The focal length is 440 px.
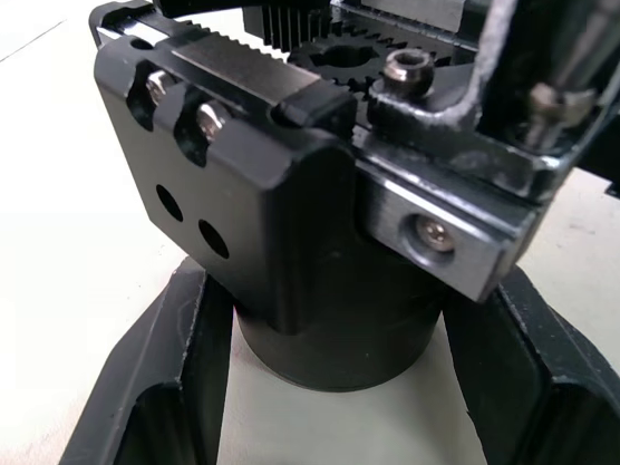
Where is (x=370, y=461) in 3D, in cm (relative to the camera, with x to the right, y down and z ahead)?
(1.1, 4.1, 7.9)

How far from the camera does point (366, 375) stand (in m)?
0.082

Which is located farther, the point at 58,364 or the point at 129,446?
the point at 58,364

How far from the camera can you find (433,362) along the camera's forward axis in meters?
0.091

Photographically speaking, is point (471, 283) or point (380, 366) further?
point (380, 366)

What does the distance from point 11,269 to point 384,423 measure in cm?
9.7

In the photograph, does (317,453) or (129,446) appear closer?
(129,446)

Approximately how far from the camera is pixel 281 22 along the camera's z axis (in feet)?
0.239

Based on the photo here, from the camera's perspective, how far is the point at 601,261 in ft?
0.344

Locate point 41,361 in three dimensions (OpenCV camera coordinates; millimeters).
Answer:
(-57, 28, 92)

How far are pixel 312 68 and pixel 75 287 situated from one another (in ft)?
0.264

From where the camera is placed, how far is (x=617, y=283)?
0.330 feet

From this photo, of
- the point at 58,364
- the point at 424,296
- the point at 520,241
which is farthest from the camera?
the point at 58,364

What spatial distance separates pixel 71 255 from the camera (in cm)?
11.2

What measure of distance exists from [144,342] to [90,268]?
58 millimetres

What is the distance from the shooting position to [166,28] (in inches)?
2.47

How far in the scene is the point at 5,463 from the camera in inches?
3.10

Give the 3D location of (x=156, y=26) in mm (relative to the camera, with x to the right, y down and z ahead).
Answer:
(-22, -30, 63)

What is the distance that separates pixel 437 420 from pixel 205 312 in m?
0.050

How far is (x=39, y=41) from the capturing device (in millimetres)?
209

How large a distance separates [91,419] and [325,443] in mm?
43

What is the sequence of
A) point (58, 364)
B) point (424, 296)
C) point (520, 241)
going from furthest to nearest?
point (58, 364), point (424, 296), point (520, 241)
